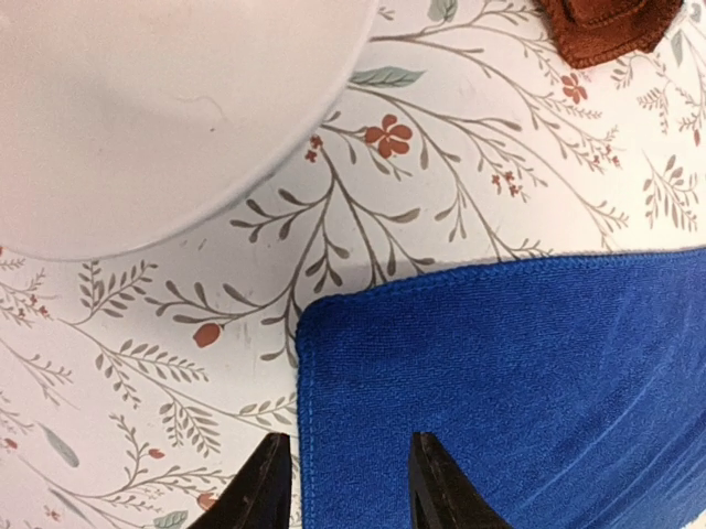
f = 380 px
(1) Estimate the distance that separates the spot at pixel (x=542, y=467) and the spot at pixel (x=552, y=424). Answer in metres. A rough figure will do. Digits only.
Solution: 0.03
(2) What distance separates the spot at pixel (x=535, y=503) from the camera, in metres? A rough figure will do. Digits only.
Solution: 0.15
(3) depth from camera for the spot at pixel (x=180, y=490)
Answer in metres. A rough figure will do. Digits only.
Solution: 0.13
(4) Work out how far the spot at pixel (x=192, y=316) is from the spot at pixel (x=125, y=204). Answer in metres. A rough figure will do. Digits only.
Solution: 0.06
(5) Depth estimate for the spot at pixel (x=542, y=467), please. Answer in metres. A rough figure will do. Digits only.
Solution: 0.15
